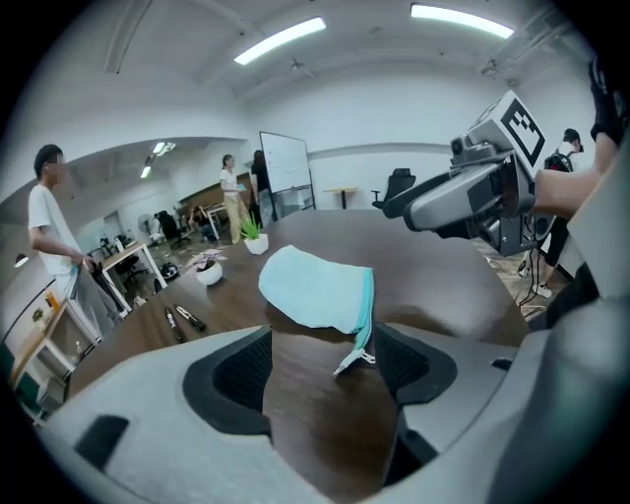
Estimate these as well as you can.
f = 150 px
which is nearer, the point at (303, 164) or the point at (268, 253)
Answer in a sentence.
The point at (268, 253) is the nearer one.
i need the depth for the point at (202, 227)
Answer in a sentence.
I'd say 3.01 m.
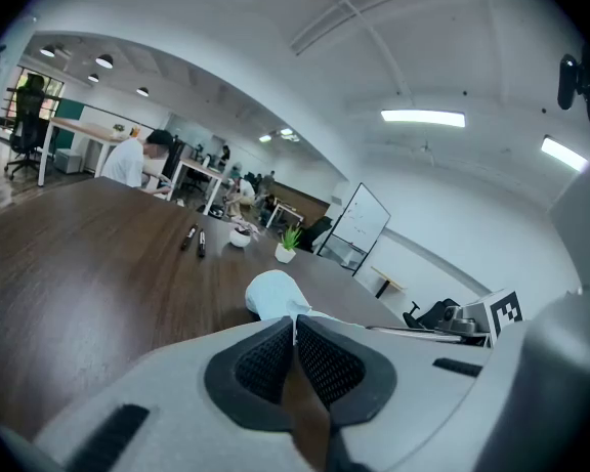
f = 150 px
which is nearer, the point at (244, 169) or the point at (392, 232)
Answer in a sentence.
The point at (392, 232) is the nearer one.
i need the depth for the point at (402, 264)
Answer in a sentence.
I'd say 2.46 m.
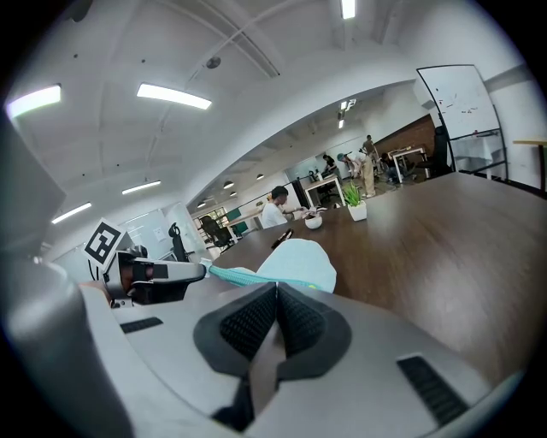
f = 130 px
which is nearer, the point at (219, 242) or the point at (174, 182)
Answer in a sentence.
The point at (219, 242) is the nearer one.
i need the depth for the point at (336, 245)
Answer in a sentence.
I'd say 0.31 m.
